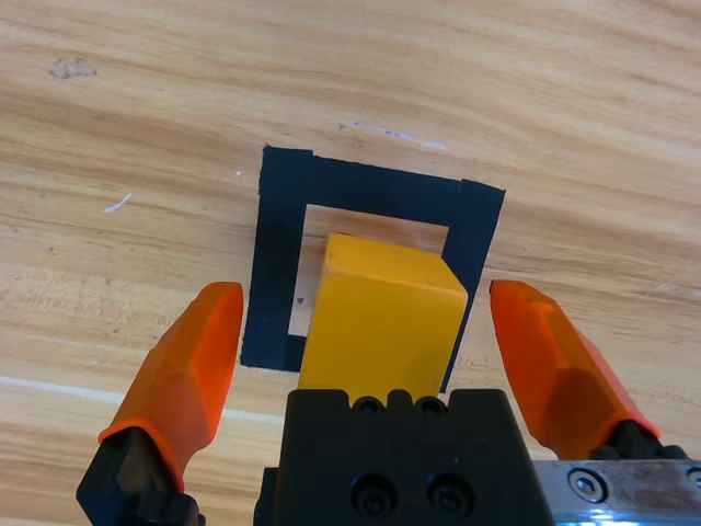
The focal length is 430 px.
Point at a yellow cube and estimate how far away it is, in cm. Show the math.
Position in the image: (378, 312)
Endpoints: (313, 311), (455, 341)
Size in pixels = √((455 − 313)² + (341 − 311)²) = 145 px
True size ≈ 3.8 cm
Distance = focal length × true size ÷ size in pixels = 430 × 3.8 ÷ 145 = 11.3 cm
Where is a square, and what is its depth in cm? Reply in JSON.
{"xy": [276, 252], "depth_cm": 18.9}
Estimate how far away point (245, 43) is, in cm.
16.2
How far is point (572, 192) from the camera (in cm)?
18.2
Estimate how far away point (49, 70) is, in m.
0.164
